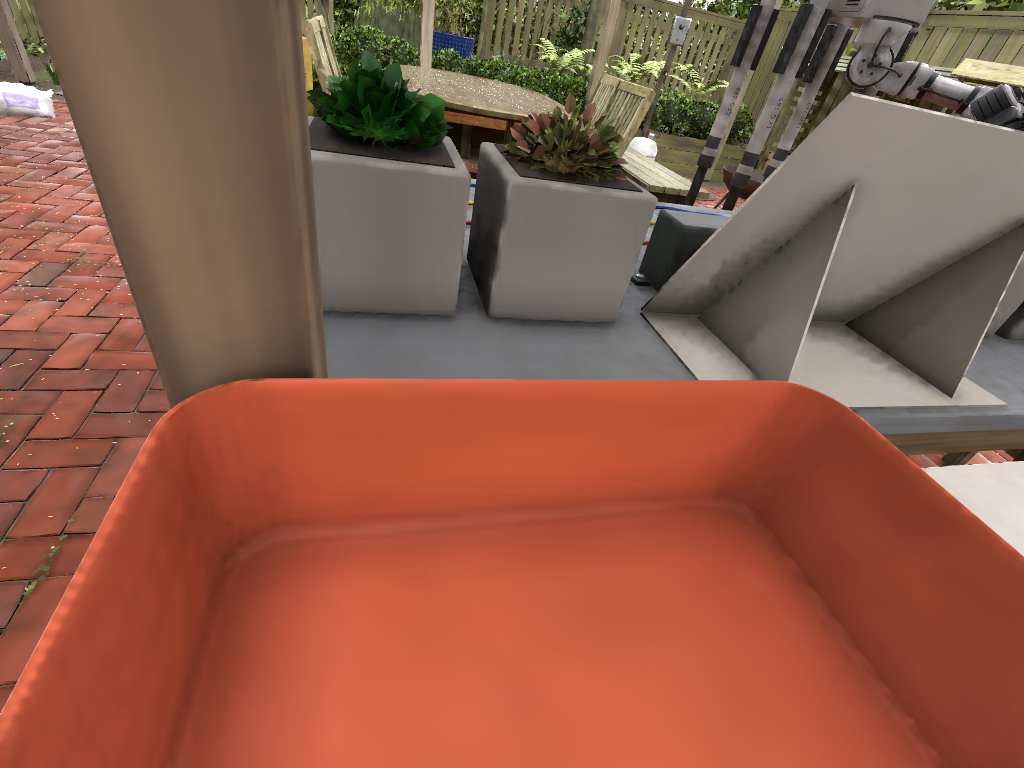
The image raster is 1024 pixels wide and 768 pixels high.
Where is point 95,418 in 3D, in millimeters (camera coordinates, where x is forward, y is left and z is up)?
(1305, 1157, -96)

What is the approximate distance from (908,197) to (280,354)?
19.12 inches

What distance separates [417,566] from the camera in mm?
236

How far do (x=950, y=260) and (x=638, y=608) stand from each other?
525 mm

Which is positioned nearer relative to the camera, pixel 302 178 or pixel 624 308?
pixel 302 178

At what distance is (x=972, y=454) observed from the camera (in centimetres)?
178.3

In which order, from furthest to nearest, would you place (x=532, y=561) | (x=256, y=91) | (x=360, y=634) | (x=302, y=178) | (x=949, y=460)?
(x=949, y=460), (x=532, y=561), (x=360, y=634), (x=302, y=178), (x=256, y=91)

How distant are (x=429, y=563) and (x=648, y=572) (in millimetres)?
119

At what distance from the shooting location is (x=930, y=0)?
1.272 m

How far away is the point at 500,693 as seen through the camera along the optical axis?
0.648 ft

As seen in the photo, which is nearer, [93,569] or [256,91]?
[93,569]

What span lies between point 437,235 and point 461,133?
4588mm

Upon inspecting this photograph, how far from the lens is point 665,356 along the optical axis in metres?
0.459

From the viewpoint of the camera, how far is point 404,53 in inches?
176.25

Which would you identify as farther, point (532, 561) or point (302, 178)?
point (532, 561)

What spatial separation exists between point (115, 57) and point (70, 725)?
174 mm

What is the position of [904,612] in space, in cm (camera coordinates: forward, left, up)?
(21.7, -18.2, -10.6)

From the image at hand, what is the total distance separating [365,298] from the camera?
0.415m

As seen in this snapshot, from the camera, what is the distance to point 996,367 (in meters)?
0.580

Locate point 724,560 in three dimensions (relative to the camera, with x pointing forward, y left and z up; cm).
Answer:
(27.2, -12.3, -10.2)

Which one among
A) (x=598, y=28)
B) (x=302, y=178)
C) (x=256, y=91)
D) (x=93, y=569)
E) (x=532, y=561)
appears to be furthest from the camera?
(x=598, y=28)

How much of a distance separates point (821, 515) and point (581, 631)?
14.8cm

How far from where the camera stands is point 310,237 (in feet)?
0.661
